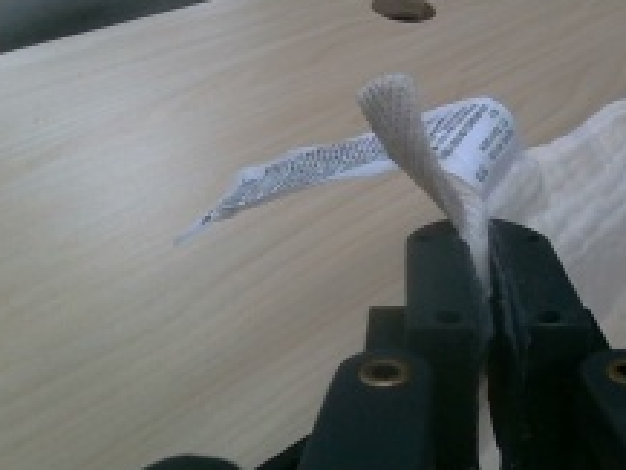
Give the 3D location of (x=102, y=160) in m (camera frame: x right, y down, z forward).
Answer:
(-0.103, -0.037, 0.332)

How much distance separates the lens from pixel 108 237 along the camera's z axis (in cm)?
29.3

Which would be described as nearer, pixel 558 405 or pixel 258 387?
pixel 558 405

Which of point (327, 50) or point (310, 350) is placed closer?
point (310, 350)

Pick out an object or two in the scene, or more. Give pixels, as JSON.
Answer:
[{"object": "printed care label", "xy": [353, 162]}]

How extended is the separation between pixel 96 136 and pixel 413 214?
17.1 cm

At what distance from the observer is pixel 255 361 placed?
0.802 ft

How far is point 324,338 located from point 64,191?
0.488 feet

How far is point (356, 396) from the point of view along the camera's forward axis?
6.6cm

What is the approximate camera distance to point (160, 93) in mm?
379

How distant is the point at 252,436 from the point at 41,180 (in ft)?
0.570

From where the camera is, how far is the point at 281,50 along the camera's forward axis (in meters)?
0.419

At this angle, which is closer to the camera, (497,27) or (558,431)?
(558,431)

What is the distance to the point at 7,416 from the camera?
0.231m

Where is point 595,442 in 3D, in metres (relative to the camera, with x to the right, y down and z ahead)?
(0.029, 0.022, 0.061)

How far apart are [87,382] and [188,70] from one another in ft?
0.721

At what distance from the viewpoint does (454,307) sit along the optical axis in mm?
78

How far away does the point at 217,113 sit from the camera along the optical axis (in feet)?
1.194
